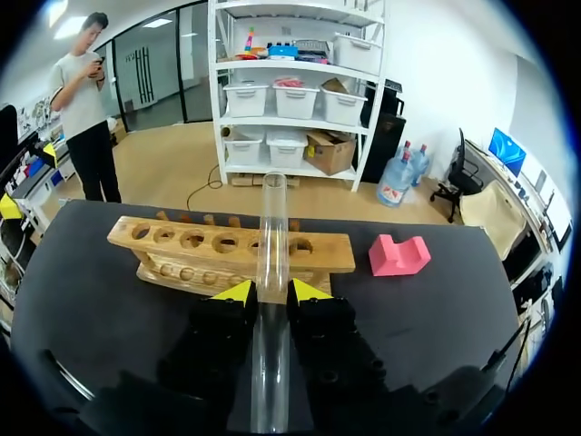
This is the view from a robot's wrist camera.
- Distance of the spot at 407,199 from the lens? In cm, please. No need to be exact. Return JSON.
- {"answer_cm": 156}
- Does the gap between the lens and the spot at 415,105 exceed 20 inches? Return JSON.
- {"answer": true}
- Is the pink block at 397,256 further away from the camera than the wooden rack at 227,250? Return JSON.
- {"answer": true}
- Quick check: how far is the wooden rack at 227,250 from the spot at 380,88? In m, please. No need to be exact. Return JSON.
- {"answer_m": 1.40}
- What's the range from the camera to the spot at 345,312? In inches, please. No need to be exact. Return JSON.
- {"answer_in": 3}
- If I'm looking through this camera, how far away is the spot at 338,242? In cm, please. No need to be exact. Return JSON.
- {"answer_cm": 16}
